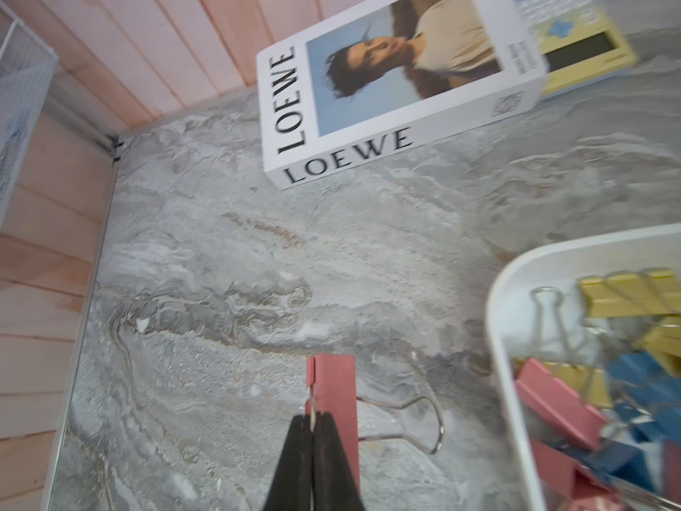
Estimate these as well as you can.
### Of the two, the surface at (179, 261) and the surface at (557, 387), which one is farther back?
the surface at (179, 261)

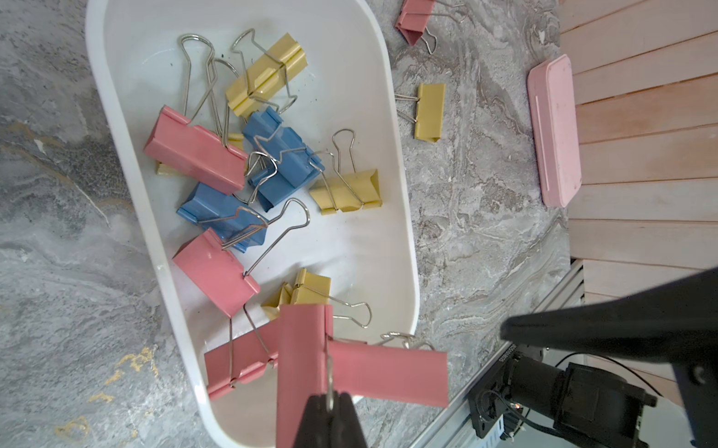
### Of the two, the surface at (400, 424) and the surface at (76, 433), which one is farther back?
the surface at (400, 424)

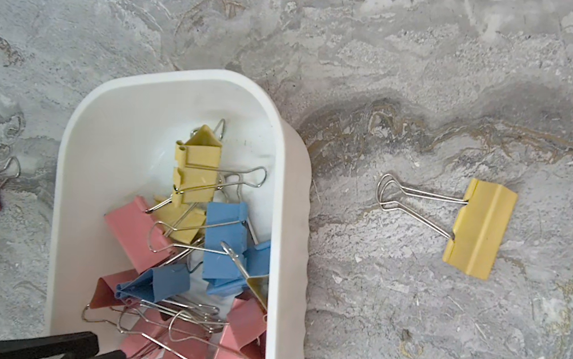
### Of the two, the surface at (131, 163) and the surface at (205, 136), which one is farther back?
the surface at (131, 163)

